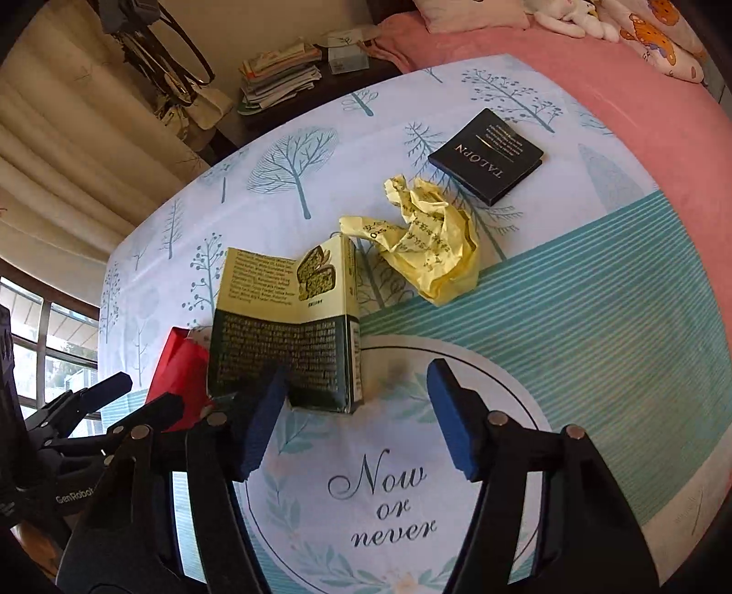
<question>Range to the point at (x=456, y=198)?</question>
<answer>0.183 m</answer>
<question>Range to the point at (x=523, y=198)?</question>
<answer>0.169 m</answer>
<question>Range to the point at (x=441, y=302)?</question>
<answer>0.153 m</answer>
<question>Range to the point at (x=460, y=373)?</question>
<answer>0.145 m</answer>
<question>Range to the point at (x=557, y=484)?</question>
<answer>0.051 m</answer>
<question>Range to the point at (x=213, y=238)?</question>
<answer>0.242 m</answer>
